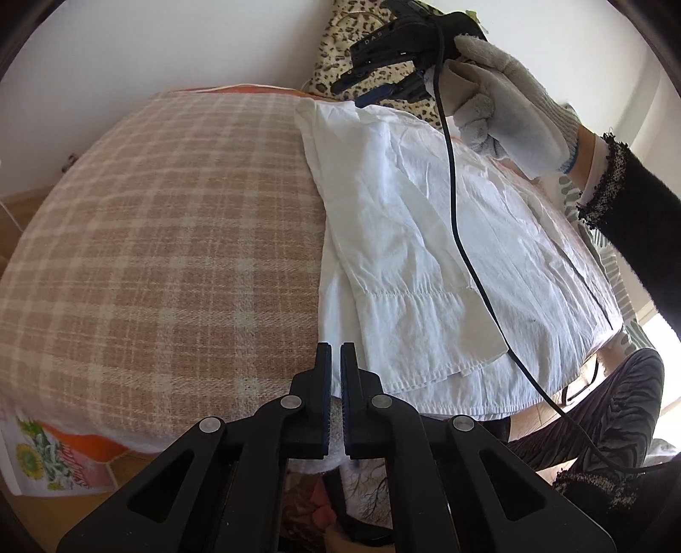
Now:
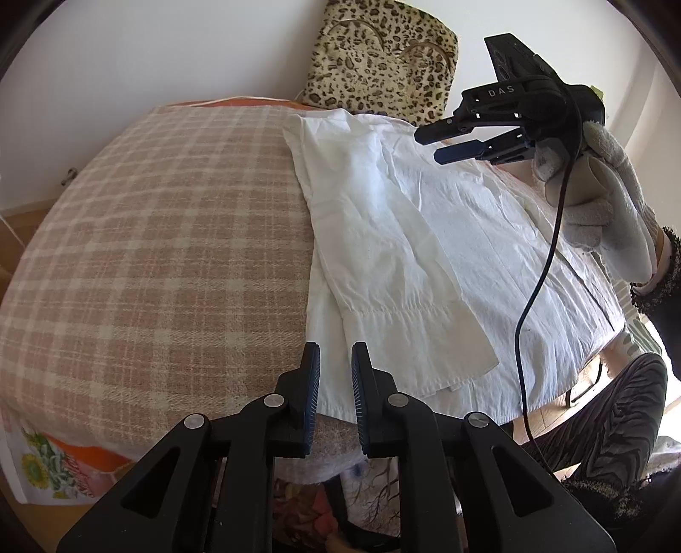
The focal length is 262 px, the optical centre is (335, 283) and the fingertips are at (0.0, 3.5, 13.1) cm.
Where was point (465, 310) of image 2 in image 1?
[474, 297]
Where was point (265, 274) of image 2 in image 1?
[275, 254]
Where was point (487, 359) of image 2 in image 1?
[496, 346]
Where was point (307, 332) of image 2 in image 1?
[320, 312]
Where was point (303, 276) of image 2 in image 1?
[315, 257]
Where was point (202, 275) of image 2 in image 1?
[210, 253]
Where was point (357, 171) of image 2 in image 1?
[370, 157]
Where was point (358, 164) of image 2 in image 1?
[370, 150]
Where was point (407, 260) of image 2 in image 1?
[418, 245]
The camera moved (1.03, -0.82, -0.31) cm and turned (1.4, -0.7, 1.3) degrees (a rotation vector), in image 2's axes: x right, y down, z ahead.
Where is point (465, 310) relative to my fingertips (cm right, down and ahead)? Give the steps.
Same point in image 1: (474, 297)
Lens distortion: too large to triangulate
Depth by eye ≈ 19.0 cm
Right of the camera ≈ 10.4 cm
Down from the camera ≈ 2.2 cm
Offset = (right, down, depth) - fingertips = (10.4, 2.2, 19.0) - (0.0, 3.5, 13.1) = (10.4, -1.3, 5.9) cm
Is that point where the fingertips would close? no
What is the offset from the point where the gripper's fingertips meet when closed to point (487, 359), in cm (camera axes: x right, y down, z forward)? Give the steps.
Same point in image 1: (496, 346)
Lens distortion: too large to triangulate
Depth by eye ≈ 16.4 cm
Right of the camera ≈ 11.2 cm
Down from the camera ≈ 5.6 cm
Offset = (right, down, depth) - fingertips = (11.2, 5.6, 16.4) - (0.0, 3.5, 13.1) = (11.2, 2.1, 3.3) cm
Is that point where the fingertips would close? no
